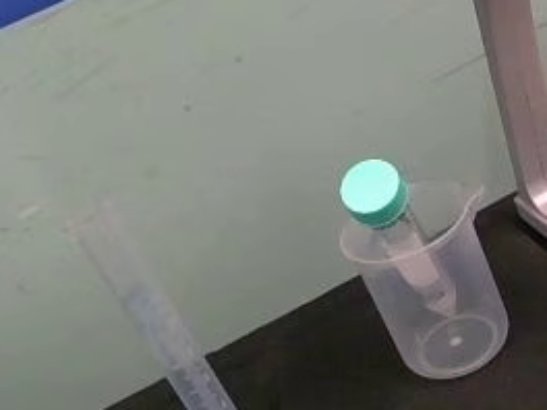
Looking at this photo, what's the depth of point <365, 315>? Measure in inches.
15.9in
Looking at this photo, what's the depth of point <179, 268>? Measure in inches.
28.7in
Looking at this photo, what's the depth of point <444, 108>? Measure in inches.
27.3in
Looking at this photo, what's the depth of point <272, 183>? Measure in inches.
27.7in
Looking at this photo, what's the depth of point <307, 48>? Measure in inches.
25.8in
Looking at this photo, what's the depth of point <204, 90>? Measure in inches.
26.0in
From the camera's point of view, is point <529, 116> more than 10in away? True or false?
True
